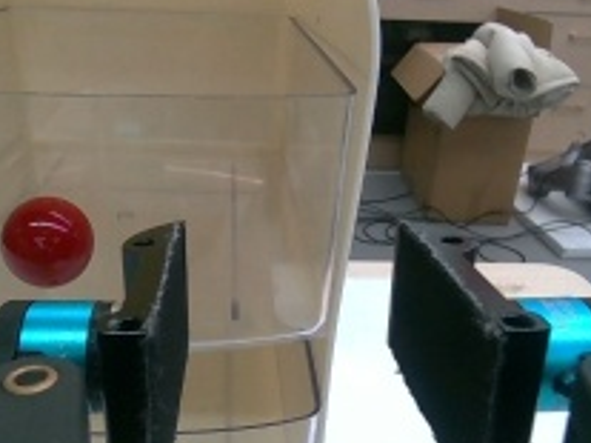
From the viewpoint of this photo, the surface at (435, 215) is 215.2 centimetres away.
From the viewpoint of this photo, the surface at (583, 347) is 8.1 centimetres away.
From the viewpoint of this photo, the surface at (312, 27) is 19.9 centimetres away.
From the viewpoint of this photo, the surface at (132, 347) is 7.3 centimetres away.
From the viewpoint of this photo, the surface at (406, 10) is 223.1 centimetres away.
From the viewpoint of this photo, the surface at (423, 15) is 225.1 centimetres away.
